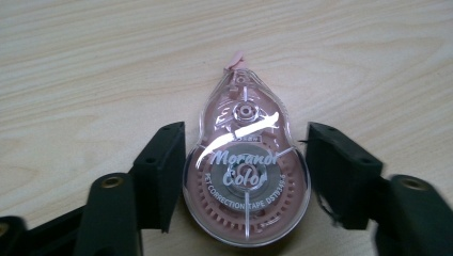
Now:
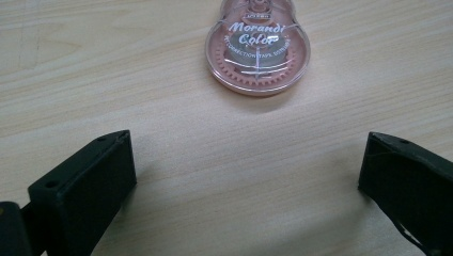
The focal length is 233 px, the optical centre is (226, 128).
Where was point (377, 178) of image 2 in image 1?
on the gripper
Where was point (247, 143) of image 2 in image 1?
out of view
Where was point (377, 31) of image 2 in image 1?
[384, 129]
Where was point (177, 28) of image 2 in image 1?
hidden
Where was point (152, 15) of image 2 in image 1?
[123, 121]
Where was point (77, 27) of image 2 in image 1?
[35, 143]
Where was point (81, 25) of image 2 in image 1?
[40, 139]
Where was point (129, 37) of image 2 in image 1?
[96, 156]
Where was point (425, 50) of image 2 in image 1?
[443, 154]
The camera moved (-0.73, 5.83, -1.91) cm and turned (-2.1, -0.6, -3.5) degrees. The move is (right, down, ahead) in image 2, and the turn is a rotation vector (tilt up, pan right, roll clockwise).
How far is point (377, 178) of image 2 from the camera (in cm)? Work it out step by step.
Same point in image 1: it moves with the camera, so can't triangulate
Estimated depth ≈ 7.7 cm
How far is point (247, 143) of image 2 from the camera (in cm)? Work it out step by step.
Same point in image 1: out of view, so can't triangulate
Estimated depth ≈ 10.5 cm
